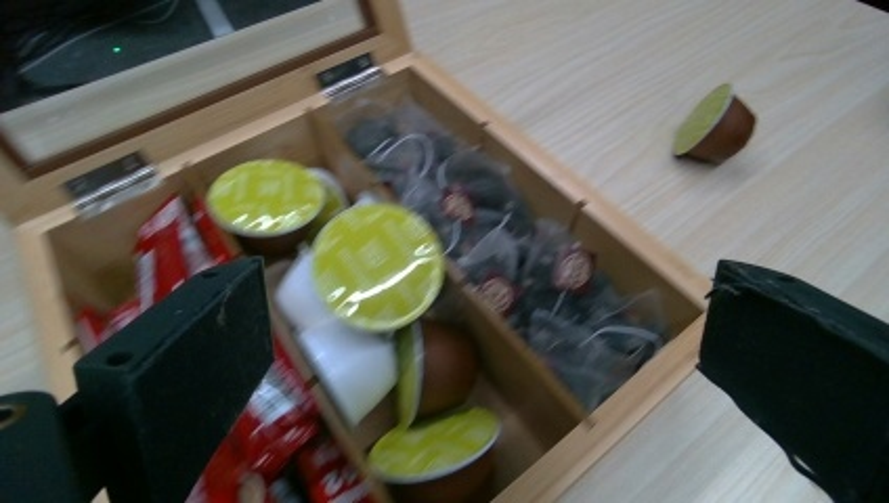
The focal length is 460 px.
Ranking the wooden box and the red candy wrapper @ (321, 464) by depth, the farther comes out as the wooden box.
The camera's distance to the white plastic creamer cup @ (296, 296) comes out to 21.1 centimeters.
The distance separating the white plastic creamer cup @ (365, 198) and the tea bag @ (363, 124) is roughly 5.9 centimeters.
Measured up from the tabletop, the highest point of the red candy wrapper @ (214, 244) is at 6.4 centimeters.
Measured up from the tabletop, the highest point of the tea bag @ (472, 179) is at 6.5 centimeters.
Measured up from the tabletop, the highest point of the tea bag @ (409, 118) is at 6.5 centimeters.
